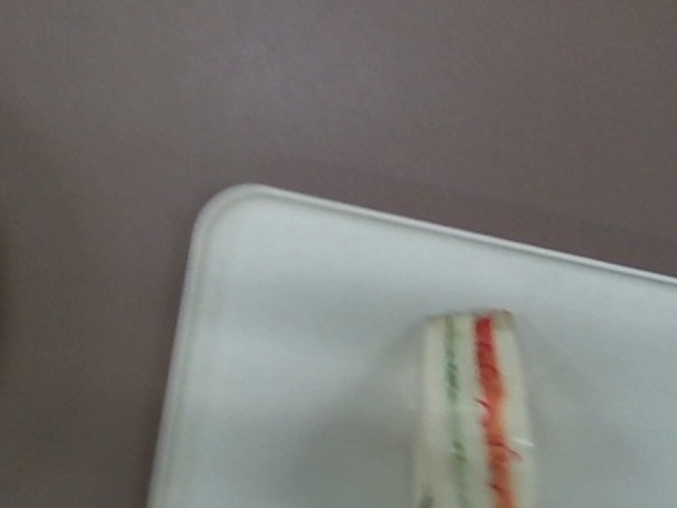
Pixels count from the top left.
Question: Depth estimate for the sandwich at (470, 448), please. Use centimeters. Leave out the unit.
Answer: 34.1

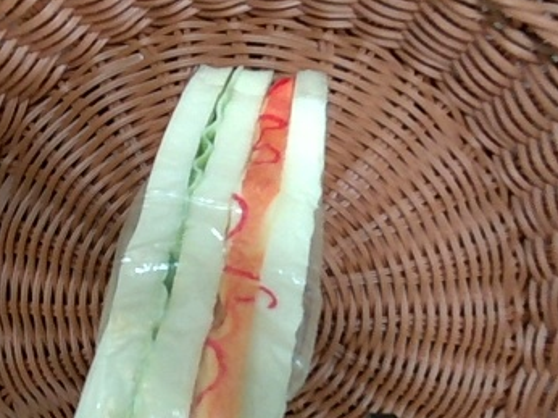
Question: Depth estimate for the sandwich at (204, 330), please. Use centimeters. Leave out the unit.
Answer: 14.9

